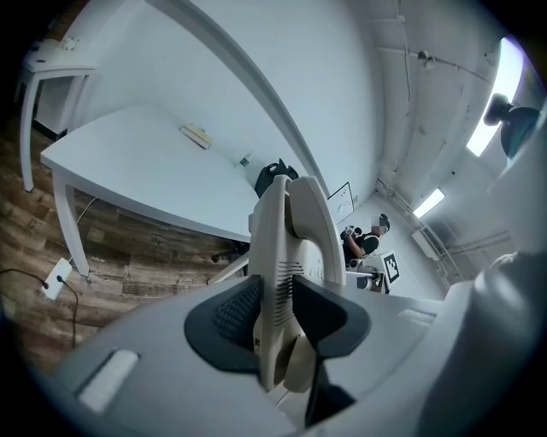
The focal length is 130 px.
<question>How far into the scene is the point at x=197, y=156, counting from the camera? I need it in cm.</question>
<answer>Approximately 63 centimetres.</answer>
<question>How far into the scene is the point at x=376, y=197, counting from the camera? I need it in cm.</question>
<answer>Approximately 341 centimetres.</answer>
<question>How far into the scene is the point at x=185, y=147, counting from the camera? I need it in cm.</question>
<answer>Approximately 58 centimetres.</answer>
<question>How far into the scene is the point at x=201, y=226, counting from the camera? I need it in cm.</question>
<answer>Approximately 38 centimetres.</answer>
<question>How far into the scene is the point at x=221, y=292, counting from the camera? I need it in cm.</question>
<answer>Approximately 8 centimetres.</answer>
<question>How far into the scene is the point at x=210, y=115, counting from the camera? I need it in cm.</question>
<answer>Approximately 90 centimetres.</answer>
